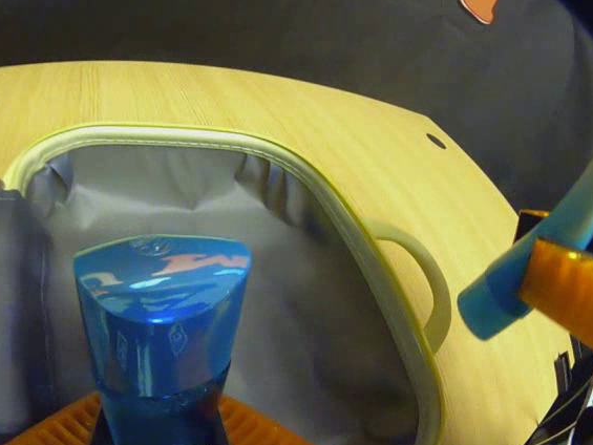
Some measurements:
is the pale-yellow suitcase near 415,359 closer than 400 millimeters to the camera
yes

How much distance separates the camera from the surface at 335,436? Give it in mm.
177 millimeters

Please report the distance between the lens and the surface at 61,386. Give it in mm.
121 millimeters

I want to know how far the surface at 49,128 is from the camera. Give it in mm.
261 millimeters

Report the depth value at the surface at 322,226. Give it in mm.
252 millimeters

Which of the surface at 25,358 and the surface at 167,13 is at the greater distance from the camera?
the surface at 167,13

How far off is the surface at 25,283 from whoever took this picture? Give it in mm.
113 millimeters

